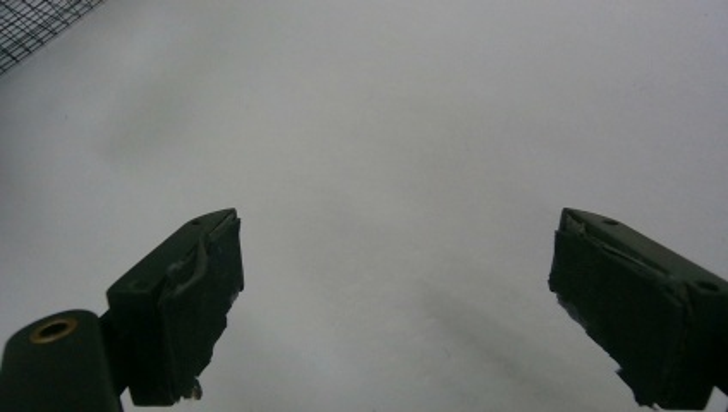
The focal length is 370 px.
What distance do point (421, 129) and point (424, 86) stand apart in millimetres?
32

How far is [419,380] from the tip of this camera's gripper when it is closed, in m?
0.07

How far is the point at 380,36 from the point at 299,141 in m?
0.09

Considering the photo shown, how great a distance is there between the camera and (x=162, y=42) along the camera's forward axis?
11.42 inches

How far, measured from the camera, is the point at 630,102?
0.593ft

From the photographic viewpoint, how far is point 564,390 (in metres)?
0.13

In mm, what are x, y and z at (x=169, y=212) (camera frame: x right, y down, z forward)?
(-107, 4, 205)

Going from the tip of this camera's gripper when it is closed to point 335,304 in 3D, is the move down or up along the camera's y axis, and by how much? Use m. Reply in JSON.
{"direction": "down", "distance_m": 0.036}

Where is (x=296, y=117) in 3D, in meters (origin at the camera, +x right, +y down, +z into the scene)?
(-0.040, -0.052, 0.221)

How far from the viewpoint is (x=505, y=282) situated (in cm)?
15.2

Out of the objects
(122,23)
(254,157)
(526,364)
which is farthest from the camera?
(122,23)

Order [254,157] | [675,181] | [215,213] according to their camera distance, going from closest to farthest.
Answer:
[215,213], [675,181], [254,157]

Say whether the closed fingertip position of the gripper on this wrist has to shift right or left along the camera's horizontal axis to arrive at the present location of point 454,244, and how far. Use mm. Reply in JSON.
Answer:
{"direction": "right", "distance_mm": 31}

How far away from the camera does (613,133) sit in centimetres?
17.4

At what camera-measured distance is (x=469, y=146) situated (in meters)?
0.19

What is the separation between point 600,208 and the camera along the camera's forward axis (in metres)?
0.16

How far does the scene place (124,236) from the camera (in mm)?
203

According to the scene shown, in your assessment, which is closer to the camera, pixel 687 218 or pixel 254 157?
pixel 687 218

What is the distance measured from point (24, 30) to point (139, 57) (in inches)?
4.74

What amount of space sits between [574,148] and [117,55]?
328mm

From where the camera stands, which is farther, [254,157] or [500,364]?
[254,157]

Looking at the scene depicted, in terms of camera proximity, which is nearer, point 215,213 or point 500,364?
point 215,213

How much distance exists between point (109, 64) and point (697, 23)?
38.6 cm

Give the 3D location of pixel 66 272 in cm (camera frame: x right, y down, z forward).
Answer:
(-16.0, 3.6, 19.9)

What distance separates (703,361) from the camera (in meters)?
0.06

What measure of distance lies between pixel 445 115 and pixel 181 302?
16.7cm

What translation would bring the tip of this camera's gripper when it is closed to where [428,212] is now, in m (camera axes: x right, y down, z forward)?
(0.021, -0.004, 0.062)
